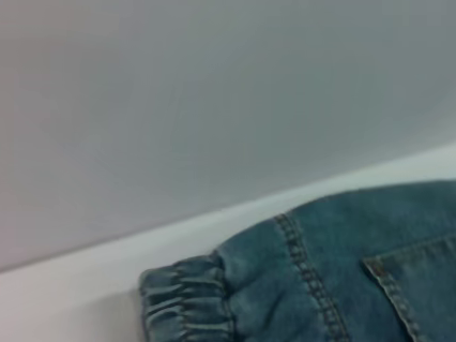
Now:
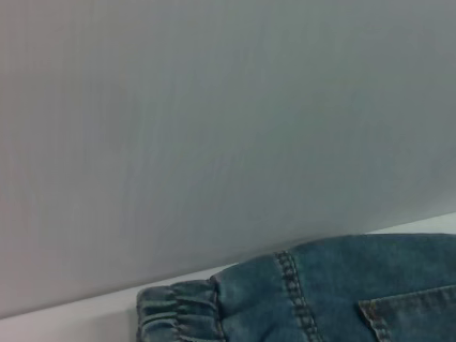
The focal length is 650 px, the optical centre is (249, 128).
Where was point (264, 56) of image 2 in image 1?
out of view
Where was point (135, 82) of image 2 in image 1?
[86, 4]
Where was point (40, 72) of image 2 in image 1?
out of view
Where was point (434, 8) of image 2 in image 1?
out of view
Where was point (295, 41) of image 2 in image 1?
out of view
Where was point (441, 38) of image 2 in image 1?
out of view
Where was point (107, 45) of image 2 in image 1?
out of view
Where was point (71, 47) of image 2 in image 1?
out of view
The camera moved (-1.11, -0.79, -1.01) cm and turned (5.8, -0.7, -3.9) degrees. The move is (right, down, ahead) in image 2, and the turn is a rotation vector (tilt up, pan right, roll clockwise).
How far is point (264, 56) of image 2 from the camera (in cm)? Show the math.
Same point in image 1: out of view, so can't triangulate
Depth by eye ≈ 30.1 cm
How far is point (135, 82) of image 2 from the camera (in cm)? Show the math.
Same point in image 1: (86, 4)
Lens distortion: small
Corrected for the turn = (86, 4) rotated by (-5.8, 0.7, 3.9) degrees = (103, 61)
Disparity in x = 103 − 135 = -32 px
Pixels from centre = 103 − 249 = -146 px
Depth = (focal length × move right − pixels from centre × move ahead) ÷ disparity = (650 × (-1.11) − (-146) × (-1.01)) ÷ (-32) = (-721.5 − 147.46) ÷ (-32) = -868.96 ÷ (-32) = 27.2 cm
